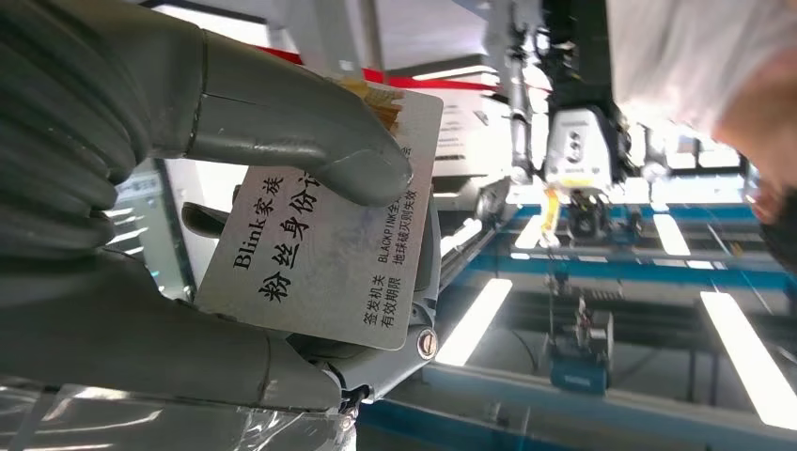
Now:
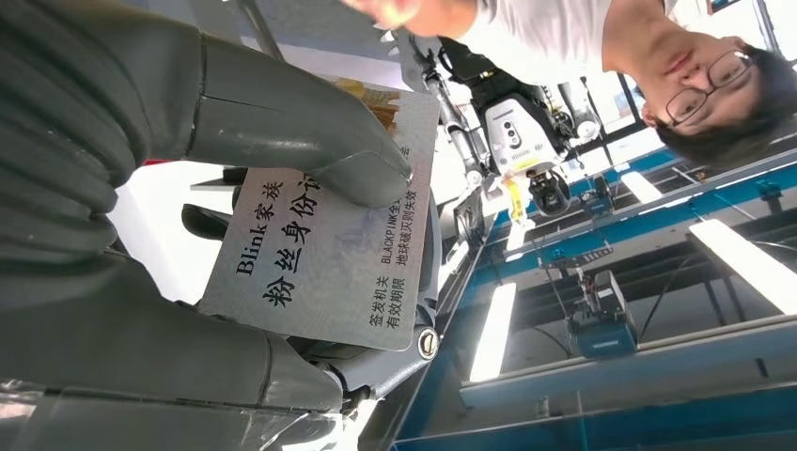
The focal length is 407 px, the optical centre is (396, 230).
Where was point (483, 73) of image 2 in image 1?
[572, 74]
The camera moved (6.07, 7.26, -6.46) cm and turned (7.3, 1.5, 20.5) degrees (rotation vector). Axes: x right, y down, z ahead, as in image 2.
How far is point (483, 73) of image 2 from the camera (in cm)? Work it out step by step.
In image 1: (572, 74)
Lens distortion: small
Corrected for the turn = (572, 74) rotated by (-7.3, -1.5, -20.5) degrees = (499, 85)
Disparity in x = 499 - 483 = 16 px
Pixels from centre = 499 - 396 = 103 px
Depth = (focal length × move right - pixels from centre × move ahead) / disparity = (407 × 6.07 - 103 × (-6.46)) / 16 = (2470.49 - (-665.38)) / 16 = 3135.87 / 16 = 196.0 cm
